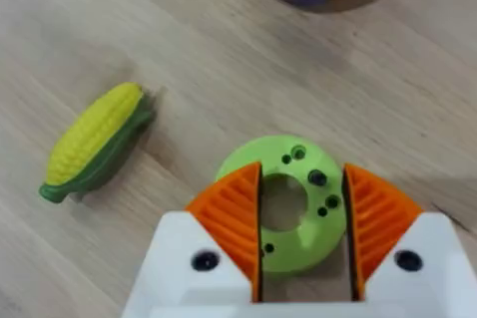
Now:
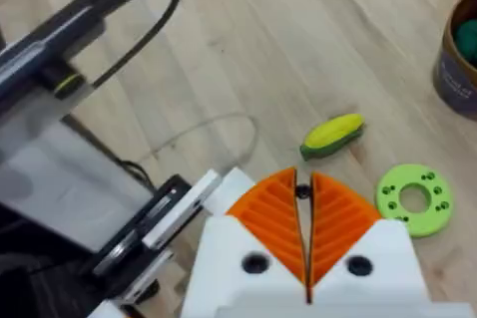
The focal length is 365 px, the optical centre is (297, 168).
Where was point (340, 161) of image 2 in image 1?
[135, 179]
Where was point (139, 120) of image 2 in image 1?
out of view
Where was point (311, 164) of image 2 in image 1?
[90, 203]
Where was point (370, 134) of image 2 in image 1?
[171, 107]
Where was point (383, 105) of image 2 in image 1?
[175, 45]
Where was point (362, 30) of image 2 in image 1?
out of view
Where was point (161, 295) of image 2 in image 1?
out of view
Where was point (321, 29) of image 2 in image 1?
out of view
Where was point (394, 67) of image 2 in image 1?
out of view
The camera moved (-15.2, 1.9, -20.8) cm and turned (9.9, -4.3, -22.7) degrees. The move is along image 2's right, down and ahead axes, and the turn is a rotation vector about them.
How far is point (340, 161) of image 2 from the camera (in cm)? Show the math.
Same point in image 1: (135, 179)
Lens distortion: small
With the camera's turn undone = (135, 179) rotated by (-9.9, 4.3, 22.7) degrees = (161, 183)
Disparity in x = 161 - 340 = -179 px
Pixels from centre = 161 - 297 = -136 px
Depth = (focal length * move right - pixels from centre * move ahead) / disparity = (365 * (-15.2) - (-136) * (-20.8)) / (-179) = (-5548 - 2828.8) / (-179) = -8376.8 / (-179) = 46.8 cm
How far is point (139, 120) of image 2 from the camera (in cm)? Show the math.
Same point in image 1: out of view, so can't triangulate
Estimated depth ≈ 50.8 cm
